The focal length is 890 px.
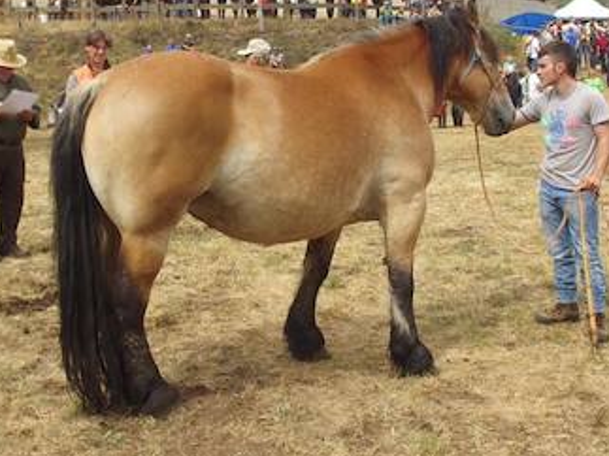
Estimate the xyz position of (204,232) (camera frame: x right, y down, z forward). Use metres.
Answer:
(-1.12, 0.04, 10.02)

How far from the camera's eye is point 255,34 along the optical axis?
30.3 m

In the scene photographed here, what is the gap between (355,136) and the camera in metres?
5.20

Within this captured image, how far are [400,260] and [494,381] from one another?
0.90m

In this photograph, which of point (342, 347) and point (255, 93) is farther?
point (342, 347)

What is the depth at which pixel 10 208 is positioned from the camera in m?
8.83

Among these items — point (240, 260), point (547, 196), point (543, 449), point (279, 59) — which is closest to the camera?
point (543, 449)

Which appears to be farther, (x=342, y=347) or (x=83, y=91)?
(x=342, y=347)

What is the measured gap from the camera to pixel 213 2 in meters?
31.6

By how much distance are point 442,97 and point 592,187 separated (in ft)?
3.93

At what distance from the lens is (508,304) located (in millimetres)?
6923

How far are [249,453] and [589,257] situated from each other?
2884 millimetres

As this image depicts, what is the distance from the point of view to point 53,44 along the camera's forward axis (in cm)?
2893

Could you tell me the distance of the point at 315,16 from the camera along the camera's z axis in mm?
32998

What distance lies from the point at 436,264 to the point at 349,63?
3.20 metres

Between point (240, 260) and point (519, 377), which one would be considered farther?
point (240, 260)

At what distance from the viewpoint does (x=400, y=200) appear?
17.7 ft

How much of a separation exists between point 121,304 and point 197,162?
2.92ft

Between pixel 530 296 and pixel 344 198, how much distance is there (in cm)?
257

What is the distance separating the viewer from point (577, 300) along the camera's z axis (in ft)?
21.0

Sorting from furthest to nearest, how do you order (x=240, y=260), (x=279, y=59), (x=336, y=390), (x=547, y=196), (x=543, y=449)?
(x=279, y=59)
(x=240, y=260)
(x=547, y=196)
(x=336, y=390)
(x=543, y=449)

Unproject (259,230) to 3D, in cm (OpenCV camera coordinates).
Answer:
(-26, 1, 511)

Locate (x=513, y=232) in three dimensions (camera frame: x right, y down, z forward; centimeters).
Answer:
(224, 4, 949)
